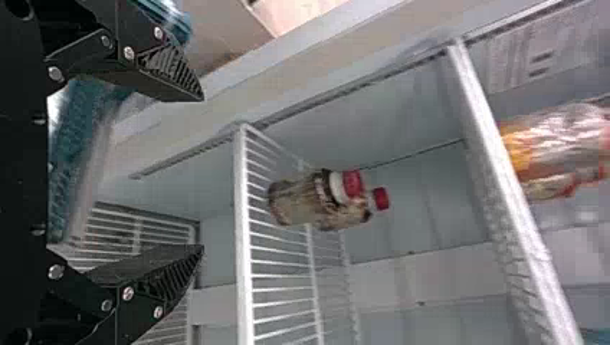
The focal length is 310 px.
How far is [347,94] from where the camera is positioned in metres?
0.416

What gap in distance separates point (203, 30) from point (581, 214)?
123.6 centimetres

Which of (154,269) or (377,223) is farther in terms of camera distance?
(377,223)

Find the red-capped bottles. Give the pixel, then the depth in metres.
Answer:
(310, 200), 0.401 metres

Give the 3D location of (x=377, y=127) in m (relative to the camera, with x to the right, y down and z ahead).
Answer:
(0.111, -0.072, 0.512)

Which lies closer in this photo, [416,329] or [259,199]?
[259,199]

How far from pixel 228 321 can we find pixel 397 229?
18.30 inches

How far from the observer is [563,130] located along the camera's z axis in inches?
11.58

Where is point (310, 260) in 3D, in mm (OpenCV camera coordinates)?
(0, 144, 502)

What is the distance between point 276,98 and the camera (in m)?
0.412

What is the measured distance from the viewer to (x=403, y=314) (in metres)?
0.578

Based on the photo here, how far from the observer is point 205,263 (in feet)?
2.821

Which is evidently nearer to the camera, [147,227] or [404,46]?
[404,46]

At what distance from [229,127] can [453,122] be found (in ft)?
1.215

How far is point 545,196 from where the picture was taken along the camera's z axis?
40.5cm

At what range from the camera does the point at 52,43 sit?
103 millimetres

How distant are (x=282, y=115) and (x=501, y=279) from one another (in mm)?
447

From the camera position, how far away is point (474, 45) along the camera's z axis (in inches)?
14.05
